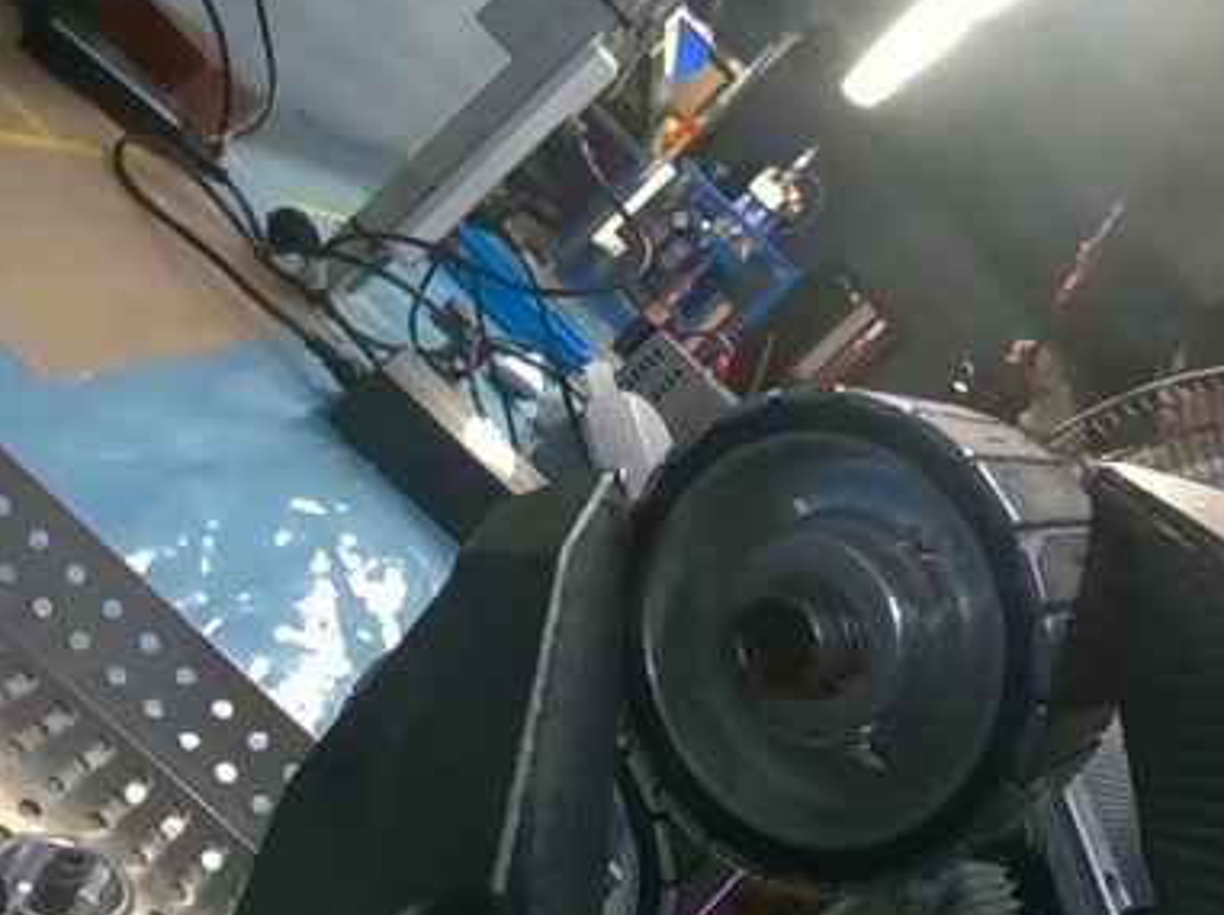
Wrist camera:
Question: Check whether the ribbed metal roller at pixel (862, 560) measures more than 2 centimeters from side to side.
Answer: yep

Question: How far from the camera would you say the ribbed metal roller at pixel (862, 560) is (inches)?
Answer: 3.5

